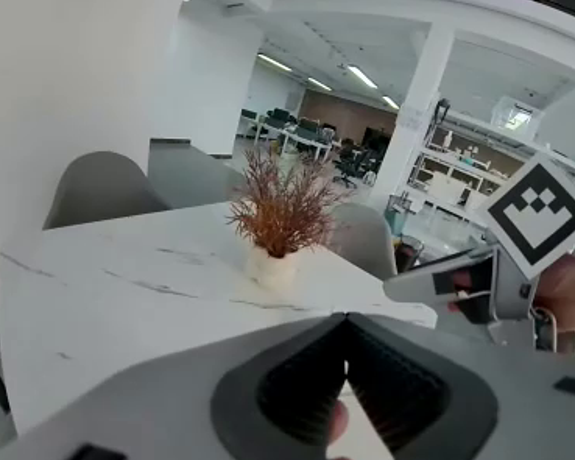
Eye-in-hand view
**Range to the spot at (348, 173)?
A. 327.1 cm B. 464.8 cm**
B. 464.8 cm

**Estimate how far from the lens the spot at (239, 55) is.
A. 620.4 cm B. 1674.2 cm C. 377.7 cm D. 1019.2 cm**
C. 377.7 cm

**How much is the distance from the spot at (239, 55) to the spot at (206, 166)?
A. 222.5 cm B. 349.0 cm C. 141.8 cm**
A. 222.5 cm

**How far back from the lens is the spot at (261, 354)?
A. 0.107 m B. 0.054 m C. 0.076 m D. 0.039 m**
C. 0.076 m

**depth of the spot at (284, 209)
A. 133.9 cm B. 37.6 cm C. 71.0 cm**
B. 37.6 cm

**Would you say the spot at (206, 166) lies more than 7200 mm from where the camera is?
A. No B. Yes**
A. No

